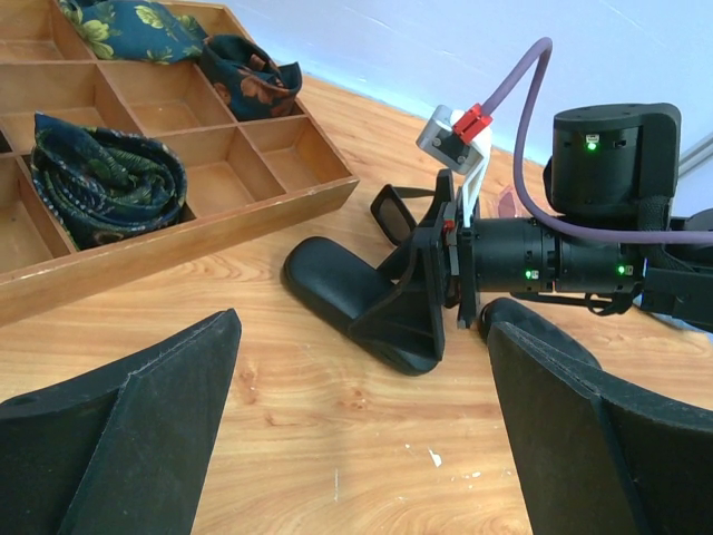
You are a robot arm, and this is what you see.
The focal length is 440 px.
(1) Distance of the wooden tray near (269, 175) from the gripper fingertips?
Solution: Around 26.8 cm, I'd say.
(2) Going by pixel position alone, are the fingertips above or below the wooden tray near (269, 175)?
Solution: In the frame, the fingertips are below the wooden tray near (269, 175).
